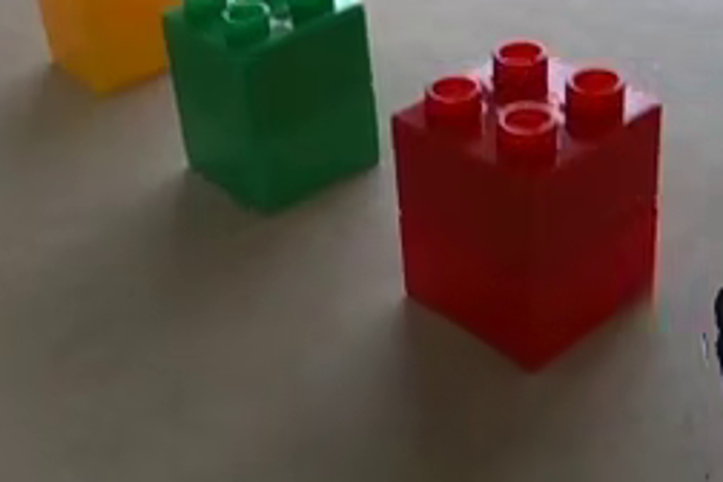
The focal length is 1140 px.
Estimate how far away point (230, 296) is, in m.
0.22
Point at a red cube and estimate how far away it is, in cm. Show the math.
Location: (529, 199)
Opposite edges: (400, 205), (658, 205)
Apparent size = 658 - 400 = 258 px
Real size ≈ 4.3 cm
Distance = focal length * real size / apparent size = 1140 * 4.3 / 258 = 19.0 cm
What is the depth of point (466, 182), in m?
0.18
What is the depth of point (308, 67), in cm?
23.0
